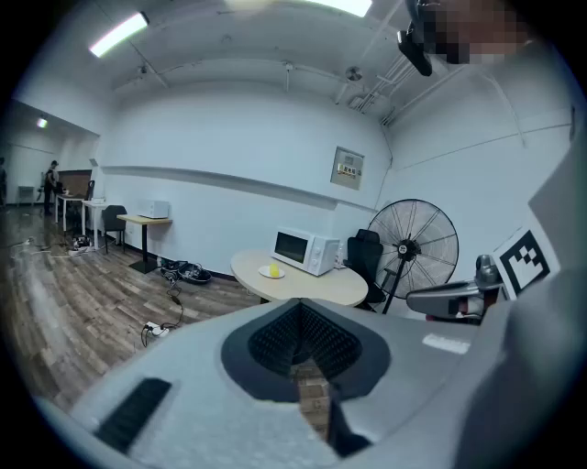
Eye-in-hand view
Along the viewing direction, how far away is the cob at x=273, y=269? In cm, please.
In this image, the depth of the cob at x=273, y=269 is roughly 74.9 centimeters.
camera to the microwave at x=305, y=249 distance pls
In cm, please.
The camera is separated from the microwave at x=305, y=249 by 90.3 centimeters.
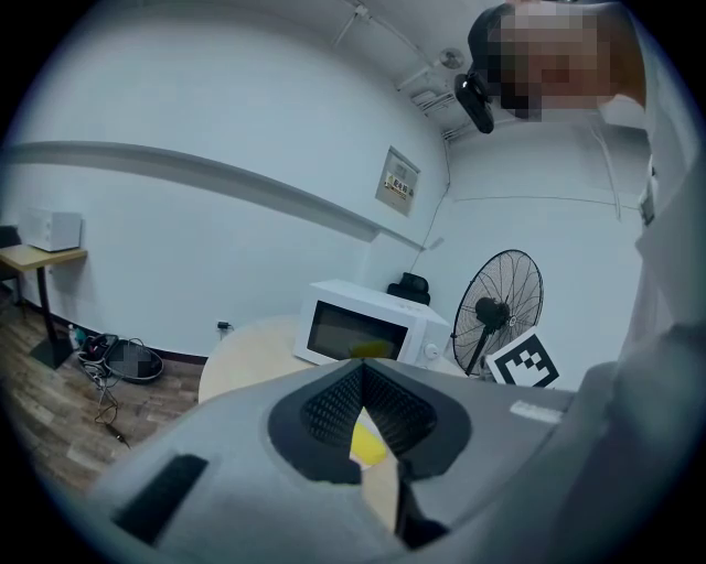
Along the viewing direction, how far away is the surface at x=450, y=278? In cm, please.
In this image, the depth of the surface at x=450, y=278 is roughly 159.4 centimeters.
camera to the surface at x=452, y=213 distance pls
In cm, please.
The camera is separated from the surface at x=452, y=213 by 166.5 centimeters.
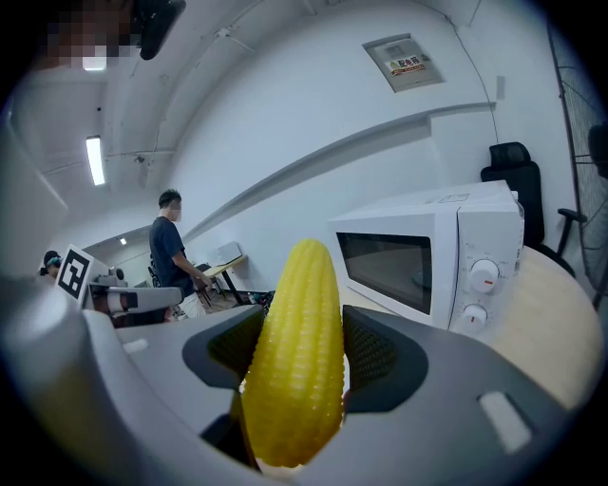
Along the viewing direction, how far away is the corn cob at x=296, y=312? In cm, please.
In this image, the depth of the corn cob at x=296, y=312 is roughly 7.4 centimeters.
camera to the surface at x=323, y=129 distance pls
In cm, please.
The camera is separated from the surface at x=323, y=129 by 95.2 centimeters.
